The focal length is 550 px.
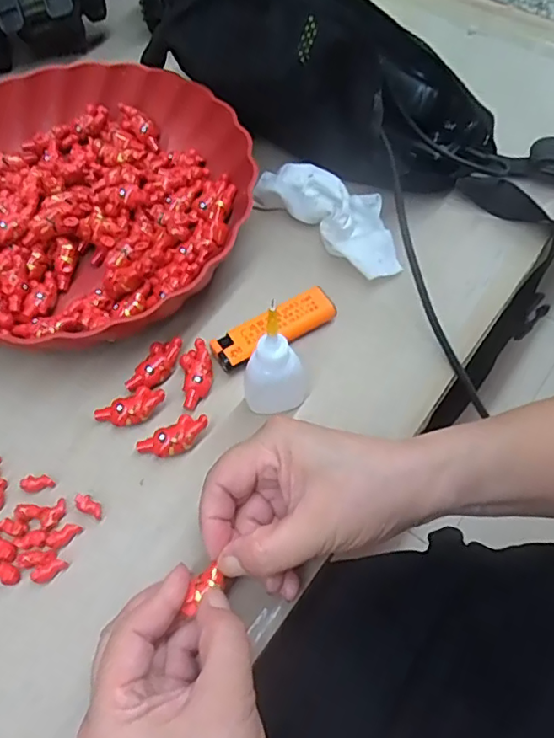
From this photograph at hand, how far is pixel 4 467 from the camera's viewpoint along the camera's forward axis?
30.8 centimetres

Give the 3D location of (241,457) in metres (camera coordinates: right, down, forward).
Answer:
(-0.017, 0.042, 0.261)

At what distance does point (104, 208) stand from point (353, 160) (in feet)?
0.590

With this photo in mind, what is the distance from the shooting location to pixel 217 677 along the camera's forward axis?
0.710ft

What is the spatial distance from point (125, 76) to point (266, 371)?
288 millimetres

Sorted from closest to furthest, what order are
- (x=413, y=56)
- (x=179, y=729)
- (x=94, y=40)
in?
(x=179, y=729)
(x=413, y=56)
(x=94, y=40)

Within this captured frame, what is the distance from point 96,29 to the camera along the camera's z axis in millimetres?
528

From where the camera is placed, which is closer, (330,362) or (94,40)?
(330,362)

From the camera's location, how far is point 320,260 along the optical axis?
0.388m

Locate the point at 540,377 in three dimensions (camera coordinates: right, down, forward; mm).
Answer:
(598, 20, 1300)

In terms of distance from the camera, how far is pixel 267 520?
28.1 centimetres

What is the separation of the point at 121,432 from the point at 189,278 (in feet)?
0.341

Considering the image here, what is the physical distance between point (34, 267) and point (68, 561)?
19.4 cm

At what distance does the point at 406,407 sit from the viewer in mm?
342

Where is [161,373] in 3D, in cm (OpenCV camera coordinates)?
(-7.0, 0.3, 33.2)

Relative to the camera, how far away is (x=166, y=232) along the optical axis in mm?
368

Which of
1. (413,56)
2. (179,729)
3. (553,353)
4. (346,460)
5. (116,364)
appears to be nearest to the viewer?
(179,729)

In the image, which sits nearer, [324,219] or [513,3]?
[324,219]

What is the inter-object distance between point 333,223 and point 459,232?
94 millimetres

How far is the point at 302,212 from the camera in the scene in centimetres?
39.5

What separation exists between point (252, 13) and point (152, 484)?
30.5cm

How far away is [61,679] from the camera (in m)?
0.257

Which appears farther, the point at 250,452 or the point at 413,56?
the point at 413,56
